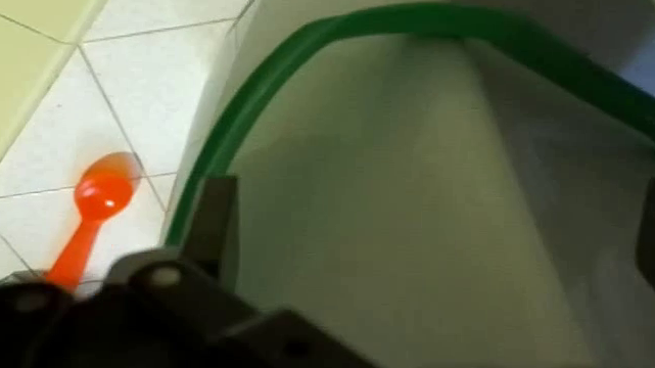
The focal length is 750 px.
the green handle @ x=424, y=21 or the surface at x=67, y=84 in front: green handle @ x=424, y=21
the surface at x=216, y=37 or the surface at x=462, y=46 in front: surface at x=462, y=46
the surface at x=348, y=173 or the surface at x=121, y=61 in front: surface at x=348, y=173
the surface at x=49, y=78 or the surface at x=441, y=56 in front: surface at x=441, y=56
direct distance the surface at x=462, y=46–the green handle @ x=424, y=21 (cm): 1.7
